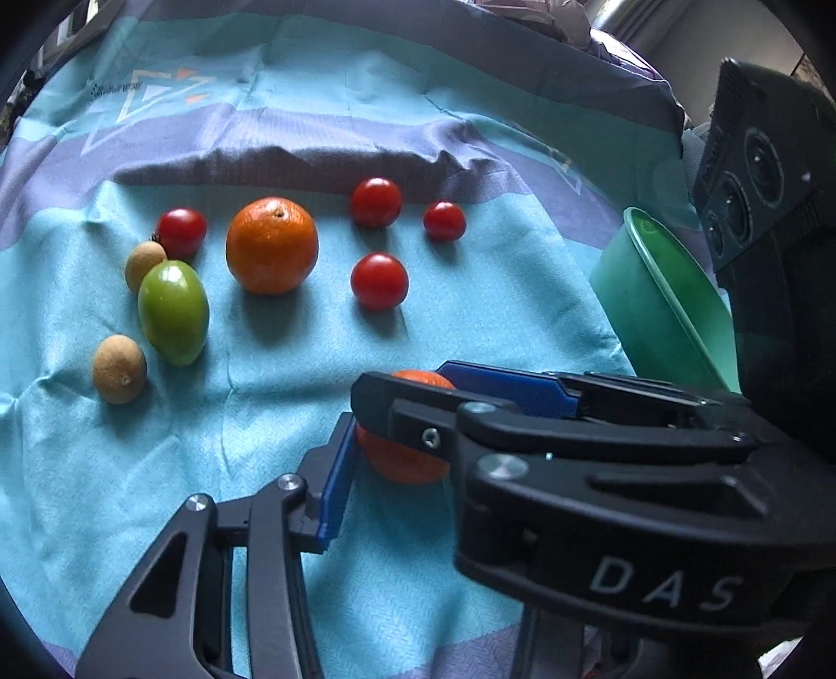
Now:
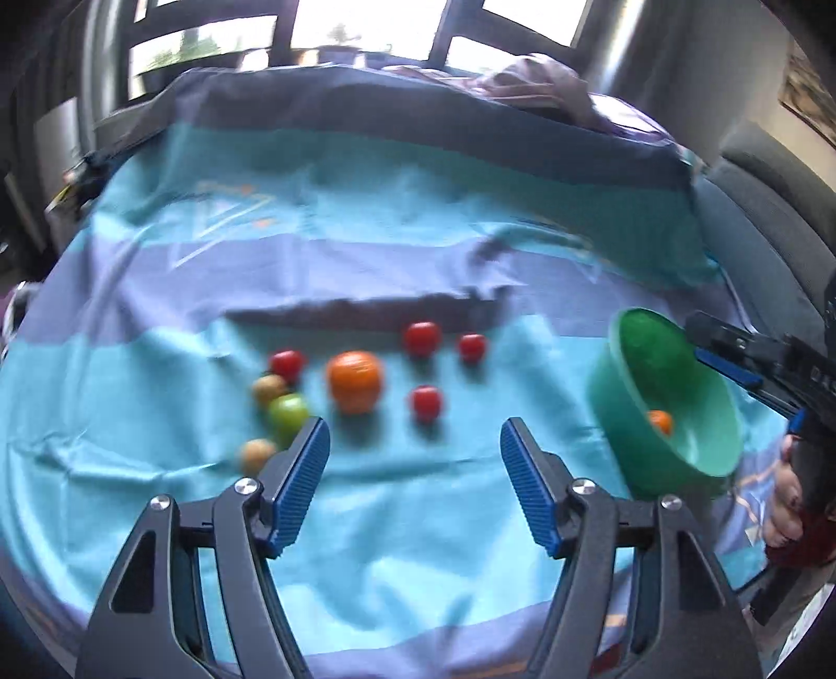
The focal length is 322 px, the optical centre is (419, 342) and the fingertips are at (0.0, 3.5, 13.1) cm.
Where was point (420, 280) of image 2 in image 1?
[378, 141]
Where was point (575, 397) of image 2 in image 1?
[586, 294]
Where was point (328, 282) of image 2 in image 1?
[257, 136]
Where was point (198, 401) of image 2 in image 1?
[54, 286]
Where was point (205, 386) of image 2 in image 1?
[66, 264]
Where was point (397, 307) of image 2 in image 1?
[346, 163]
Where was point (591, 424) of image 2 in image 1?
[609, 332]
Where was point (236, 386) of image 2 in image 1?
[109, 262]
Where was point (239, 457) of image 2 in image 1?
[90, 363]
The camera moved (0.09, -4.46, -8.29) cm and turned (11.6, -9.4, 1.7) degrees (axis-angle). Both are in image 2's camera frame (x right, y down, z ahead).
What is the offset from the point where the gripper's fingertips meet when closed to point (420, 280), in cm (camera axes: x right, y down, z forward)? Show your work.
In image 1: (378, 141)
Lens distortion: too large to triangulate
Depth by eye ≈ 31.8 cm
Right of the camera = (x − centre x) × depth / focal length = (420 − 419) × 31.8 / 322 = 0.1 cm
Down from the camera = (y − centre y) × depth / focal length = (280 − 342) × 31.8 / 322 = -6.1 cm
Offset = (right, down, depth) − fingertips = (0.1, -6.1, 31.8) − (0.0, 3.5, 13.1) = (0.1, -9.6, 18.7) cm
Is that point where the fingertips would close? no
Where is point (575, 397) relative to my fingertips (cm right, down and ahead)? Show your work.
In image 1: (586, 294)
Lens distortion: significant, but it mostly cancels in the depth
With the camera's turn undone = (586, 294) rotated by (-11.6, 9.4, -1.7) degrees = (657, 352)
Shift in x = 657 − 575 = 82 px
Pixels from centre = 657 − 419 = 238 px
Depth = (focal length × move right − pixels from centre × move ahead) / shift = (322 × 0.09 − 238 × (-8.29)) / 82 = (28.98 − (-1973.02)) / 82 = 2002 / 82 = 24.4 cm
Right of the camera ≈ 13.0 cm
Down from the camera ≈ 4.6 cm
Offset = (right, down, depth) − fingertips = (13.0, 4.6, 24.4) − (0.0, 3.5, 13.1) = (13.0, 1.1, 11.3) cm
Is that point where the fingertips would close? no
